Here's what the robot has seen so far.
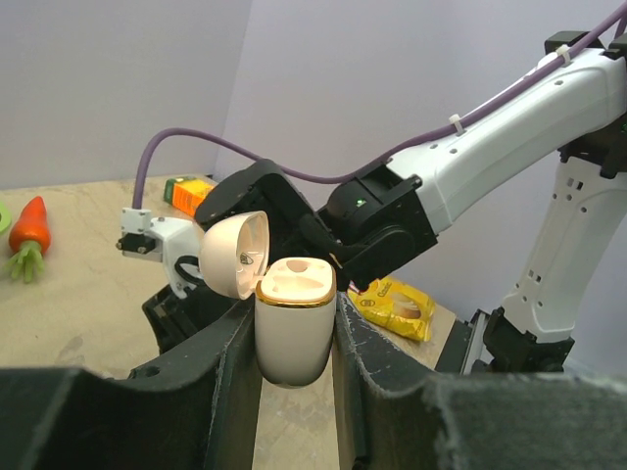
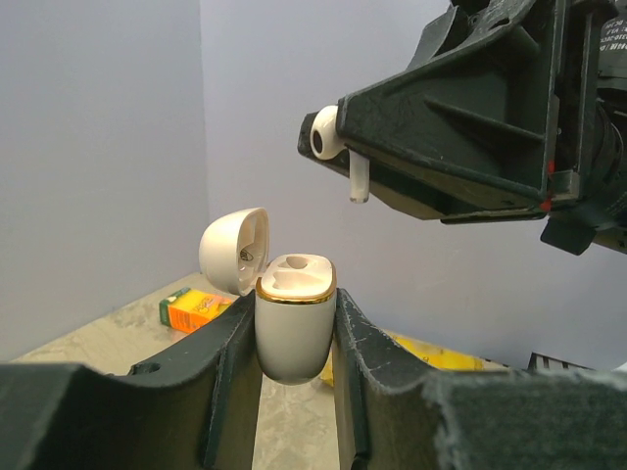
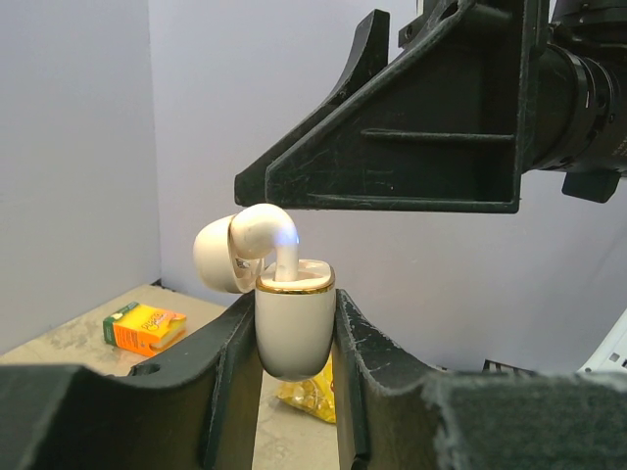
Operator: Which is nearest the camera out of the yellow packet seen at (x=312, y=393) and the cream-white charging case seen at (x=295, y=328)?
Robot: The cream-white charging case.
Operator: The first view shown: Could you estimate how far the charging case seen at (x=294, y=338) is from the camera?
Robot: Around 0.100 metres.
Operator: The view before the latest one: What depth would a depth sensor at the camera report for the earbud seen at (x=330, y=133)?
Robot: Around 0.112 metres.
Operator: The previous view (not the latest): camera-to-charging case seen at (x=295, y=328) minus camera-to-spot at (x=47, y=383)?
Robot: Around 0.072 metres.
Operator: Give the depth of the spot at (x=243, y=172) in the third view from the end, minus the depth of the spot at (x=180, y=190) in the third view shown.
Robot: -0.559 metres.
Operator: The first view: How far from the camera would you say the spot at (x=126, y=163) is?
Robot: Around 0.783 metres.
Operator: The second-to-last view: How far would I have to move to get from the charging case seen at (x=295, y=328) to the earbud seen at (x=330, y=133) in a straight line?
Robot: Around 0.057 metres.
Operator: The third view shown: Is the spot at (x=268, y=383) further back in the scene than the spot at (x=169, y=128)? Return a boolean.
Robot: False
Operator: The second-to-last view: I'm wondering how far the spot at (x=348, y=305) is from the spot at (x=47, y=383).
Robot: Around 0.098 metres.
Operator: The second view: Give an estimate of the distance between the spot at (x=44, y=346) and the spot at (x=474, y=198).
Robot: Around 0.727 metres.
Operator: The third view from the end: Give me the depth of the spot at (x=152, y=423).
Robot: Around 0.048 metres.
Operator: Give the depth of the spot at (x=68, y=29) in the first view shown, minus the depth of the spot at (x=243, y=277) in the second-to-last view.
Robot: 0.480 metres.
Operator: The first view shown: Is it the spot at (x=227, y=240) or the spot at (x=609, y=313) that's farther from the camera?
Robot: The spot at (x=609, y=313).
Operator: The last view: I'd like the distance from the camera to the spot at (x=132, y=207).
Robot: Around 0.794 metres.
